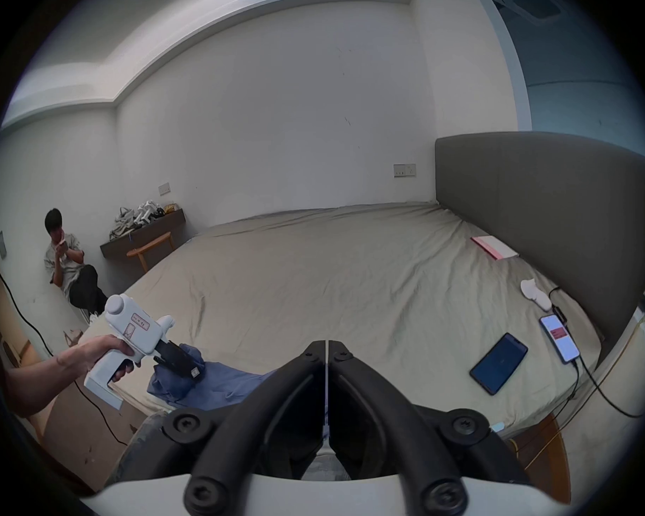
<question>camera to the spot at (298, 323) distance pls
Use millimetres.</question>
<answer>Approximately 489 millimetres.</answer>
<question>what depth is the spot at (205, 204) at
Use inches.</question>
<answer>That's 61.7 inches.</answer>
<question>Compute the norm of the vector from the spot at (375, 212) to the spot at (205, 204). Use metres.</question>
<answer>About 1.442 metres, straight-line.</answer>
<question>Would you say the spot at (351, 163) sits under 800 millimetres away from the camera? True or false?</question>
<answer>false</answer>
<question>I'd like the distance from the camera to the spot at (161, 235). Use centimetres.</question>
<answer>Roughly 130.9 centimetres.</answer>
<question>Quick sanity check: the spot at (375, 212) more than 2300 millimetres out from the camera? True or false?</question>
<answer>false</answer>
